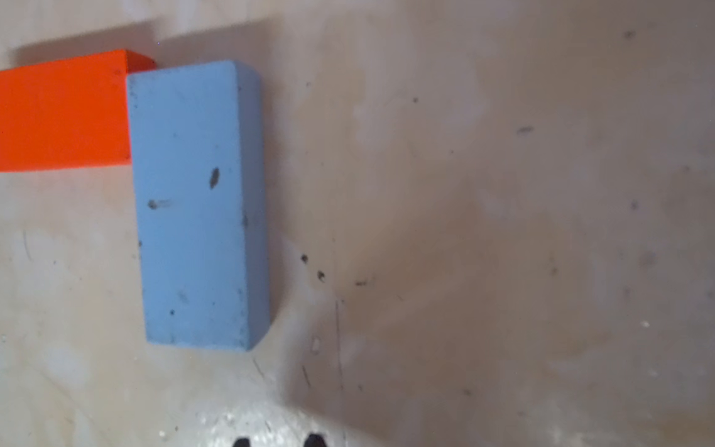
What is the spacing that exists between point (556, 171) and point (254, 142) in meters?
0.063

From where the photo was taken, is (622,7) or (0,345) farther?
(0,345)

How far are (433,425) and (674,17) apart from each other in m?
0.089

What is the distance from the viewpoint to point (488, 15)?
0.308 feet

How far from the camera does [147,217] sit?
0.301 feet

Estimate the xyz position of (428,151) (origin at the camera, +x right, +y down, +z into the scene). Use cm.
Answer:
(1.4, -1.4, 9.8)

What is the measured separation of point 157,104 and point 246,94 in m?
0.020

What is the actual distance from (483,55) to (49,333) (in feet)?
0.452

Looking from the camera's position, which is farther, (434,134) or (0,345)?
(0,345)

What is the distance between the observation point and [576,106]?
9.4 cm

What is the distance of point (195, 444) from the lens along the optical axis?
11.3 cm

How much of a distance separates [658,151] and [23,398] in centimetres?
17.9

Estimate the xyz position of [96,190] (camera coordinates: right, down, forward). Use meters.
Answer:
(-0.074, -0.009, 0.108)

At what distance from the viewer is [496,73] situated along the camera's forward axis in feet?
0.312

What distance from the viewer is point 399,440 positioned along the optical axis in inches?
4.15

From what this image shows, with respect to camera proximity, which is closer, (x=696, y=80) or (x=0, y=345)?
(x=696, y=80)

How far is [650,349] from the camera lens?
9.8 cm

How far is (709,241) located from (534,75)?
0.043m

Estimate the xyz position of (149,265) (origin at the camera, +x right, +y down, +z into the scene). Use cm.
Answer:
(-5.0, 0.9, 9.3)

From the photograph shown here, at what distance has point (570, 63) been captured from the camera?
3.68 inches

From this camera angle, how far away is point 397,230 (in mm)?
100
